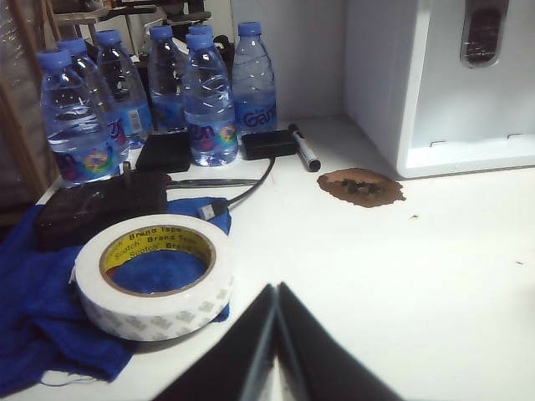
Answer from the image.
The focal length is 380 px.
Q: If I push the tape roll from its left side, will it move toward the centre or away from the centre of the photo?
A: Toward the centre.
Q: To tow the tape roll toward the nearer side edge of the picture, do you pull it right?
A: No.
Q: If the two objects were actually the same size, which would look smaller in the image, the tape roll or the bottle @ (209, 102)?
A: The bottle.
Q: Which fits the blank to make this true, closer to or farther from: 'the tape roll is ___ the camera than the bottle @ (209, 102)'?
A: Closer to.
